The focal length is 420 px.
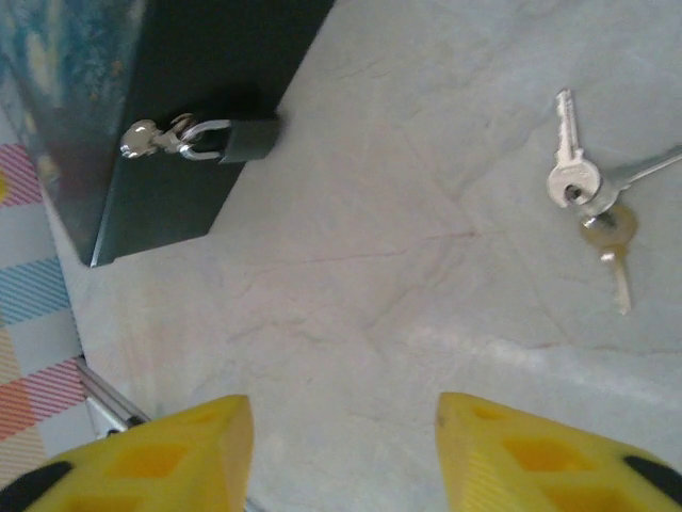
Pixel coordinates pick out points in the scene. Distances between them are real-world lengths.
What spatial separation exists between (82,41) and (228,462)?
195mm

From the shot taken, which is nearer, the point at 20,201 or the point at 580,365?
the point at 580,365

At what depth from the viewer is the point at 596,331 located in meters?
0.156

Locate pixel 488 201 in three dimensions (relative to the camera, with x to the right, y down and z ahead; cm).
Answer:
(6.2, -2.3, 17.0)

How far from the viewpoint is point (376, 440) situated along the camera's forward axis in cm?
25.3

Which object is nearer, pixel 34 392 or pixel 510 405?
pixel 510 405

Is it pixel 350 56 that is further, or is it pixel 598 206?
pixel 350 56

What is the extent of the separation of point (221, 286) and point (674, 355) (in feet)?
0.904

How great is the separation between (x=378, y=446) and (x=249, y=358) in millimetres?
123

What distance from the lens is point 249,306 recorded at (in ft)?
1.005

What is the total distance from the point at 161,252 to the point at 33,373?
468mm

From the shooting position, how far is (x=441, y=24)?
0.538ft

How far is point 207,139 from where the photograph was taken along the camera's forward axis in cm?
21.3

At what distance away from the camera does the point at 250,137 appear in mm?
223

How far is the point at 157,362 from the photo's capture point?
1.498 feet

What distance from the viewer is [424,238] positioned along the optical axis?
0.194 meters

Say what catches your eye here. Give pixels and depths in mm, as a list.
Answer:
- dark box [172, 203]: 253 mm
- brass key [612, 246]: 145 mm
- thin silvery shackle [197, 140]: 209 mm
- padlock [252, 138]: 224 mm

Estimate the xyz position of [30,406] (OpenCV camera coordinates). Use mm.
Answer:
(-489, 239, 663)
